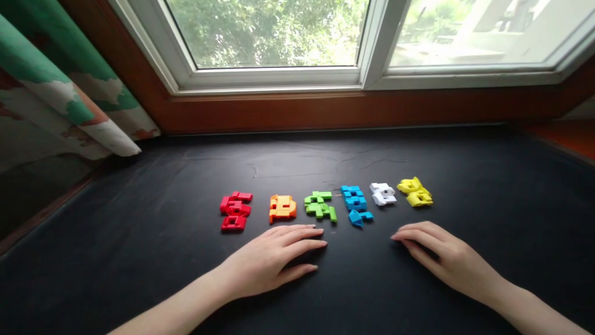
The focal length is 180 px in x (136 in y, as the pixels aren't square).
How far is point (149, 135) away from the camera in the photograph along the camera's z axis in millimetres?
539

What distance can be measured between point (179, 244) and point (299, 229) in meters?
0.195

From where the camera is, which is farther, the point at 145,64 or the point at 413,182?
the point at 145,64

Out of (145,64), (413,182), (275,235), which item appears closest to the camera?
(275,235)

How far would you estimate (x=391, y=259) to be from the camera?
27.3 centimetres

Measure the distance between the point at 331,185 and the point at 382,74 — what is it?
404mm

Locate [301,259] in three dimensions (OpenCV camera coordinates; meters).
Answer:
(0.005, 0.174, 0.266)

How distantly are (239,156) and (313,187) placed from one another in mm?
228

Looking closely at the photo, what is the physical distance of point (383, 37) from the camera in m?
0.387

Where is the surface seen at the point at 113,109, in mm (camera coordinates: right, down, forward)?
(-445, -186, 452)

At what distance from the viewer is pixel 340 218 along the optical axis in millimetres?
333

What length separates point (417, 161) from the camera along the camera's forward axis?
1.447ft

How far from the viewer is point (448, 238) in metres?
0.241

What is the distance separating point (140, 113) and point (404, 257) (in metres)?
0.709

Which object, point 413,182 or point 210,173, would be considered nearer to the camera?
point 413,182

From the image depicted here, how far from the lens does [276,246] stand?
25.3cm

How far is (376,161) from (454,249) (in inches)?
10.81

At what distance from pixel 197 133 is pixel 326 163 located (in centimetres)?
44.4

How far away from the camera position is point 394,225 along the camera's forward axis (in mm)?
319

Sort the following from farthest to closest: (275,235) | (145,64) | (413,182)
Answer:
1. (145,64)
2. (413,182)
3. (275,235)

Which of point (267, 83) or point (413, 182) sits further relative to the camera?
point (267, 83)

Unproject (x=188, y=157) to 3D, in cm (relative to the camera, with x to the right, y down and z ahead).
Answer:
(-28.8, -3.7, 49.3)

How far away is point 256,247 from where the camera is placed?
0.262 metres
